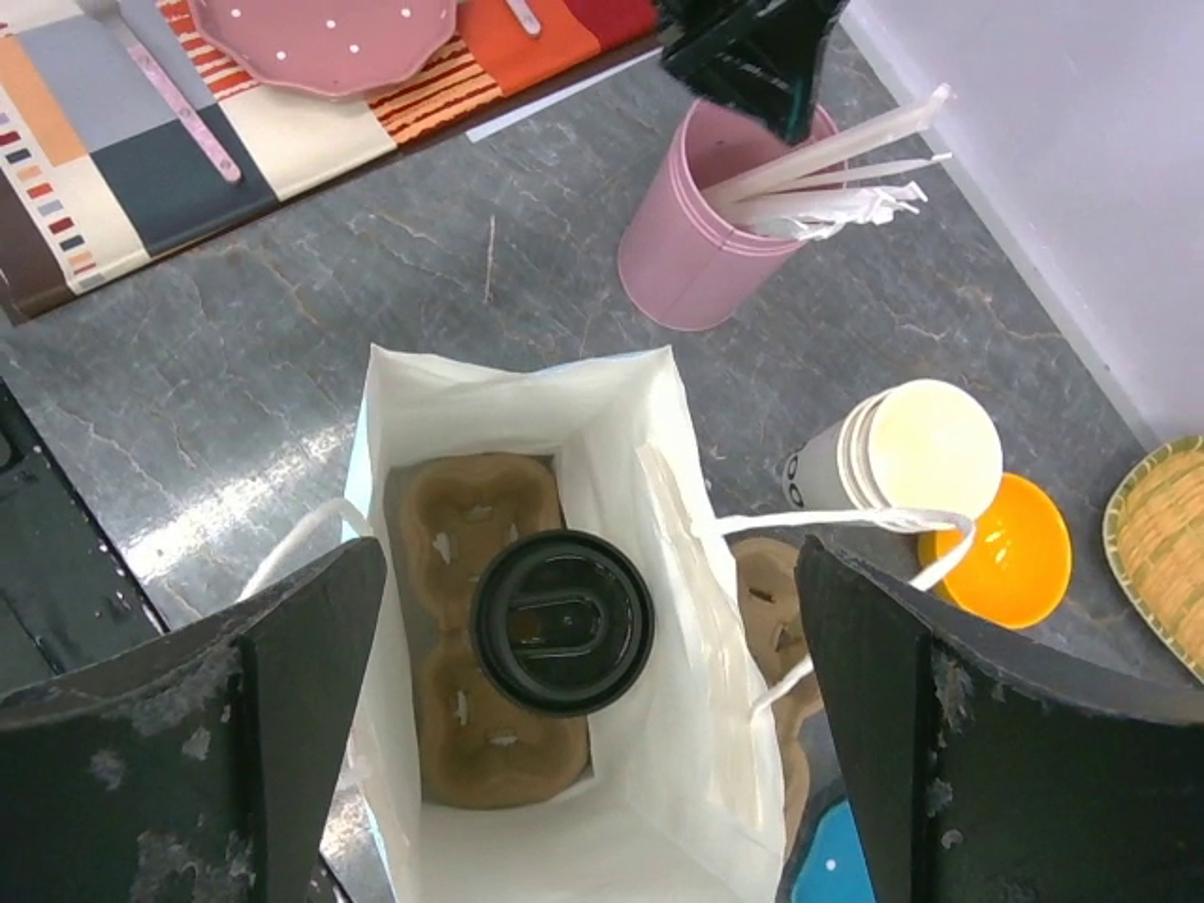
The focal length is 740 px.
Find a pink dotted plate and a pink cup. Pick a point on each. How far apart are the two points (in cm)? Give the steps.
Pink dotted plate: pixel (332, 47), depth ≈ 53.6 cm
Pink cup: pixel (691, 268), depth ≈ 47.0 cm
Difference across the image ≈ 31.2 cm
Depth difference = 53.6 - 47.0 = 6.6 cm
Straight-line distance = √(difference across the image² + depth difference²) = √(31.2² + 6.6²) = 31.9 cm
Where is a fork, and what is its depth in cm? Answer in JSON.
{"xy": [140, 57], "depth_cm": 51.2}
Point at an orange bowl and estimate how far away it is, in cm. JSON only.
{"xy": [1013, 574], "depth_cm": 54.6}
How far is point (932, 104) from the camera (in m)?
0.379
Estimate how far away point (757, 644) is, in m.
0.516
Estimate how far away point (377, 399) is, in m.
0.257
